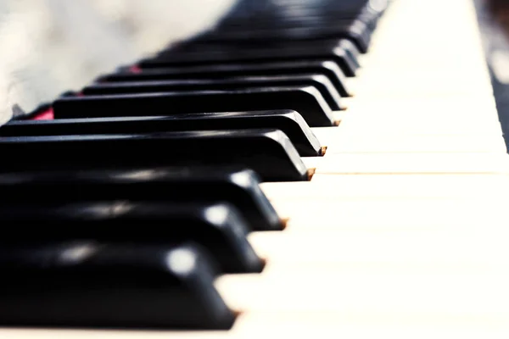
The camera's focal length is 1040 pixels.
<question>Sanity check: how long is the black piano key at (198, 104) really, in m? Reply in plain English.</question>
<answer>The overall length of the black piano key at (198, 104) works out to 0.084 metres.</answer>
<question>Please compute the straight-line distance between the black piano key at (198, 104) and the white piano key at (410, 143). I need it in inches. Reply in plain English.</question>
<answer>In the real scene, the black piano key at (198, 104) and the white piano key at (410, 143) are separated by 2.8 inches, point to point.</answer>
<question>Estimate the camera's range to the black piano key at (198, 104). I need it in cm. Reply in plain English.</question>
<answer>The black piano key at (198, 104) has a depth from the camera of 31.9 centimetres.</answer>
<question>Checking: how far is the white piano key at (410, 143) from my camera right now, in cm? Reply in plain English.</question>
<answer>In camera coordinates, the white piano key at (410, 143) has a depth of 28.5 centimetres.</answer>
